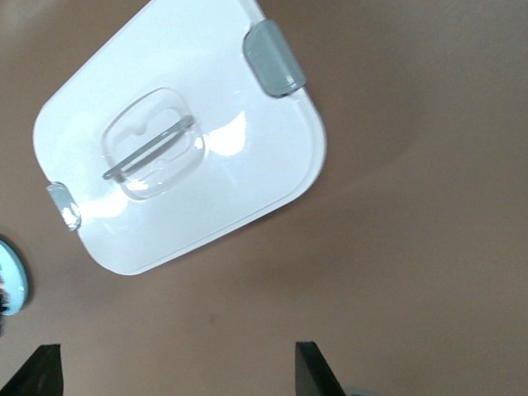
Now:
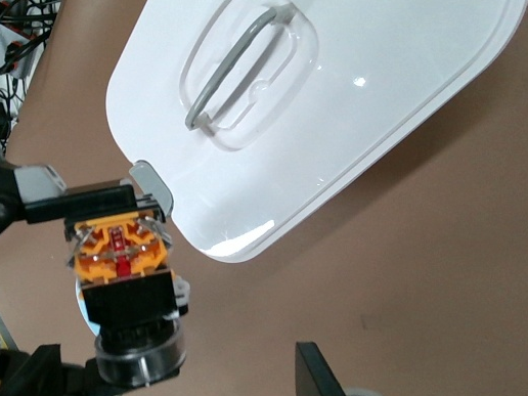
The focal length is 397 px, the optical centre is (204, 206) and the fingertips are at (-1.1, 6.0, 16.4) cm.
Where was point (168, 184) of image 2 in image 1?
[79, 207]
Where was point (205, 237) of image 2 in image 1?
[103, 254]
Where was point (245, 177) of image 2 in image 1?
[141, 219]
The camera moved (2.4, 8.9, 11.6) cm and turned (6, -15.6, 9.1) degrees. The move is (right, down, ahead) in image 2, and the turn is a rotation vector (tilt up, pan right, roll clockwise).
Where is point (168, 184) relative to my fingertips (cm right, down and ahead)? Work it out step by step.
Same point in image 1: (79, 207)
Lens distortion: small
Corrected for the turn = (79, 207) rotated by (-6, 15.6, -9.1) degrees = (195, 258)
Parallax in y = 258 - 184 = 74 px
Pixels from centre = 258 - 206 = 52 px
Depth = (focal length × move down - pixels from centre × move ahead) / parallax = (397 × 8.9 - 52 × 11.6) / 74 = (3533.3 - 603.2) / 74 = 2930.1 / 74 = 39.6 cm
Right of the camera = (x - centre x) × depth / focal length = (168 - 204) × 39.6 / 397 = -3.6 cm
Down from the camera = (y - centre y) × depth / focal length = (184 - 206) × 39.6 / 397 = -2.2 cm
Offset = (right, down, depth) - fingertips = (-3.6, -2.2, 39.6) - (-1.1, 6.0, 16.4) = (-2.5, -8.2, 23.2) cm
Between the fingers? no
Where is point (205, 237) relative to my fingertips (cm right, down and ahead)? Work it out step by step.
Same point in image 1: (103, 254)
Lens distortion: small
Corrected for the turn = (103, 254) rotated by (-6, 15.6, -9.1) degrees = (224, 302)
Parallax in y = 302 - 237 = 65 px
Pixels from centre = 302 - 206 = 96 px
Depth = (focal length × move down - pixels from centre × move ahead) / parallax = (397 × 8.9 - 96 × 11.6) / 65 = (3533.3 - 1113.6) / 65 = 2419.7 / 65 = 37.2 cm
Right of the camera = (x - centre x) × depth / focal length = (205 - 204) × 37.2 / 397 = 0.1 cm
Down from the camera = (y - centre y) × depth / focal length = (237 - 206) × 37.2 / 397 = 2.9 cm
Offset = (right, down, depth) - fingertips = (0.1, 2.9, 37.2) - (-1.1, 6.0, 16.4) = (1.2, -3.1, 20.8) cm
Between the fingers? no
